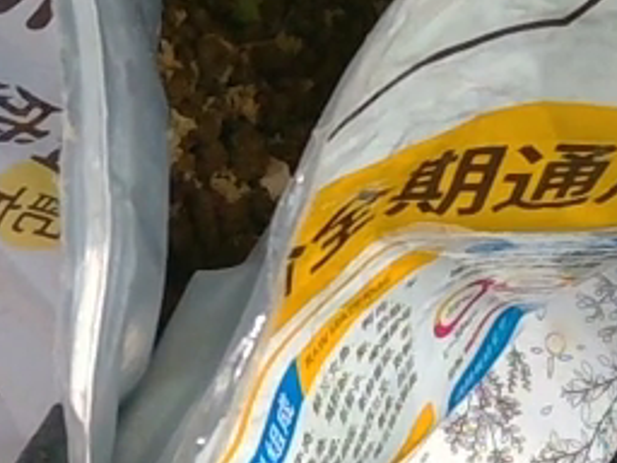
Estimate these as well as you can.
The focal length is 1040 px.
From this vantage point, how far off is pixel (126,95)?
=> About 10.0 centimeters
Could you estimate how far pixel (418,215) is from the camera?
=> About 17.2 centimeters
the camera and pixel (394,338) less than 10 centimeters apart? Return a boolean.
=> False
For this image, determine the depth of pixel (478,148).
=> About 15.6 centimeters
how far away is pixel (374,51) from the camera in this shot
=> About 11.6 centimeters
